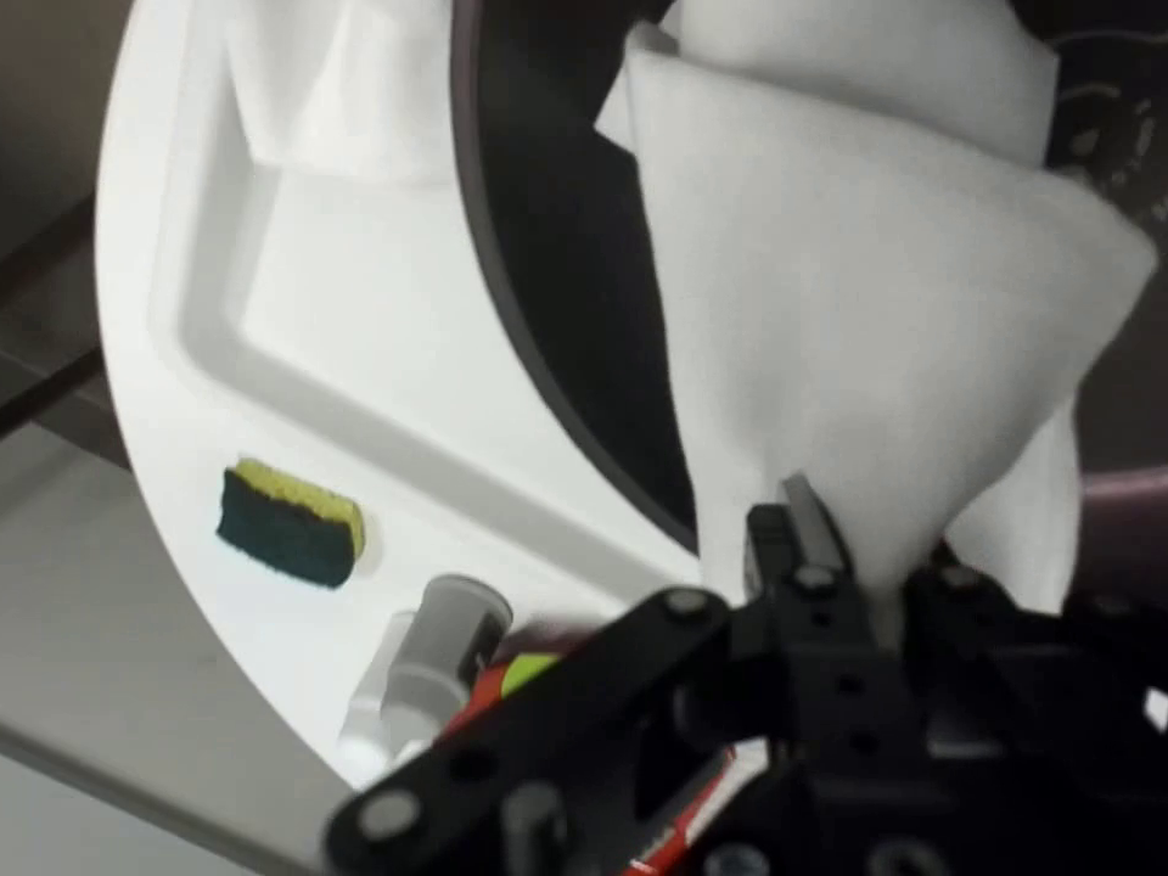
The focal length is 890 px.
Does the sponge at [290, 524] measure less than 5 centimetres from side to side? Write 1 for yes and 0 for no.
0
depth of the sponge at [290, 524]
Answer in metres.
~0.411 metres.
